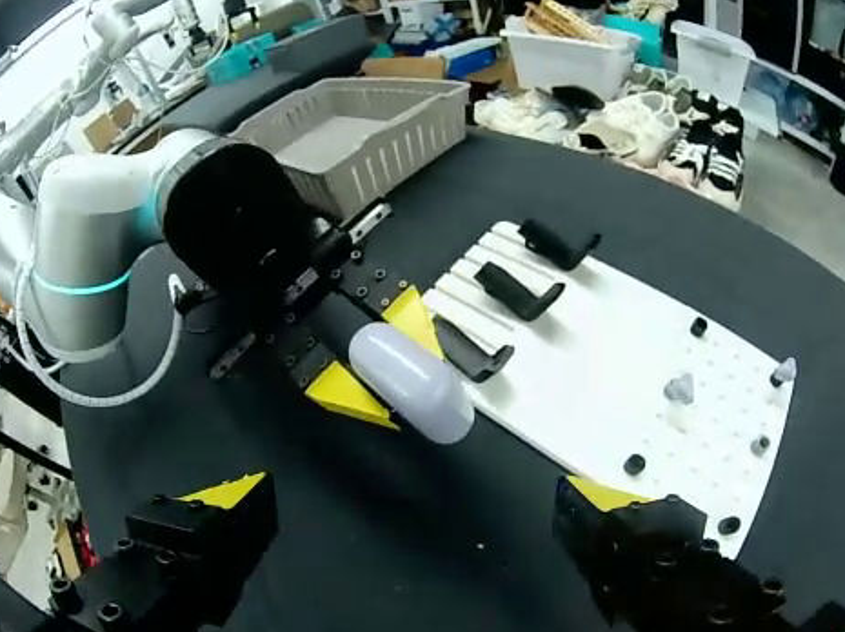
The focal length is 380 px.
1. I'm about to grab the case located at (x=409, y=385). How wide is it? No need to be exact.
0.02 metres
